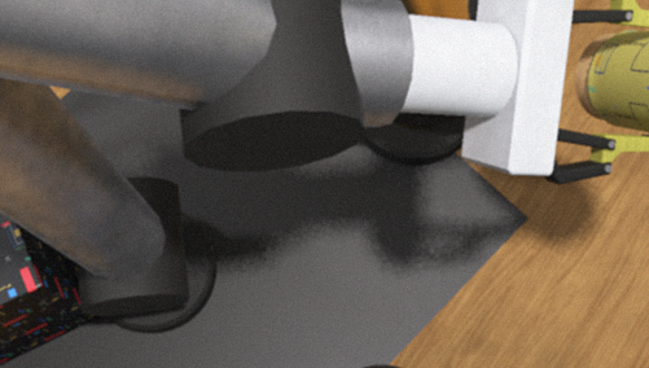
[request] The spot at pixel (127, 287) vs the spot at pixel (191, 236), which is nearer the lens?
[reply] spot at pixel (127, 287)
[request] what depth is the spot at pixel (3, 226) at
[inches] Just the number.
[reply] 30
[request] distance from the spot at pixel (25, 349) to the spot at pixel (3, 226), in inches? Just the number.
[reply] 8
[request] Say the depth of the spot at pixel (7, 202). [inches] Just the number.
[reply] 20
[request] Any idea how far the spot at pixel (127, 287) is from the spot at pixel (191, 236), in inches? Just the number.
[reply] 6
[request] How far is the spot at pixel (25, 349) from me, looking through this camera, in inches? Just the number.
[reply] 36
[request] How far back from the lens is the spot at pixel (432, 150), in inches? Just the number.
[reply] 37
